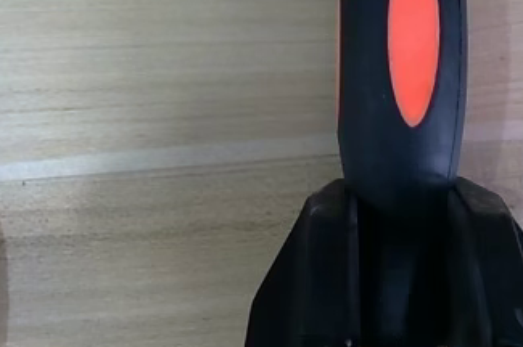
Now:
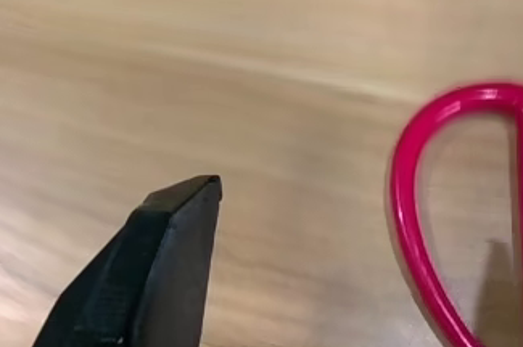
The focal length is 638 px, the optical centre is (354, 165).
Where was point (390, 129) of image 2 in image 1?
out of view
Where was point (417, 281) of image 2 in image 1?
out of view
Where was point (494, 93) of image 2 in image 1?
out of view
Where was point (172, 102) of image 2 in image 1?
out of view
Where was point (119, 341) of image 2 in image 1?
on the gripper
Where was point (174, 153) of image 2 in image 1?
out of view
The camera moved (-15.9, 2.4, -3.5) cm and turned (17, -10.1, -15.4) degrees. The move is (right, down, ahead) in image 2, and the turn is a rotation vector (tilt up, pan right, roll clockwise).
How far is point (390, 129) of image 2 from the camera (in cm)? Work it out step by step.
Same point in image 1: out of view, so can't triangulate
Depth by eye ≈ 16.5 cm
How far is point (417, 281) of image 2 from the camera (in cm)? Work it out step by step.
Same point in image 1: out of view, so can't triangulate
Depth by eye ≈ 14.4 cm
